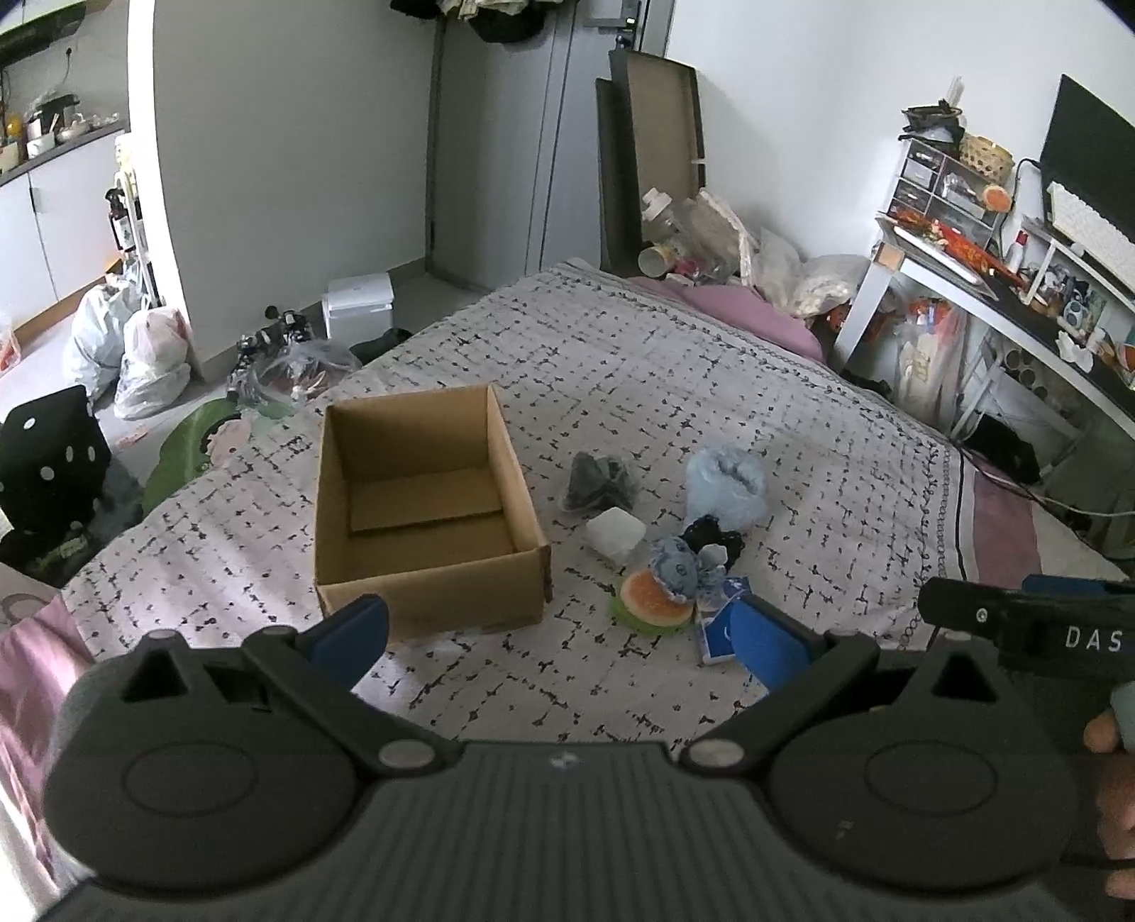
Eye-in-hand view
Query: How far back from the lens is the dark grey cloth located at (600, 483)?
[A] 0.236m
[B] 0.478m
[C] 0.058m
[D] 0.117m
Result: B
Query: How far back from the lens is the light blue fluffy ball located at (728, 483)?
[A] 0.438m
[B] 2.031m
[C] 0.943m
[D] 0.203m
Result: A
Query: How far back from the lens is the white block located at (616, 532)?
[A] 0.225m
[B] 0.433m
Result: B
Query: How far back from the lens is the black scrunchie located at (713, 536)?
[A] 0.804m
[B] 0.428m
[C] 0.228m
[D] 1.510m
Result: B
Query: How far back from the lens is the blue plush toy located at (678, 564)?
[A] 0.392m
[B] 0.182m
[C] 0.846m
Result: A
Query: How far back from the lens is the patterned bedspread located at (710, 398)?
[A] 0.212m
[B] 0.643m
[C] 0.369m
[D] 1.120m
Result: B
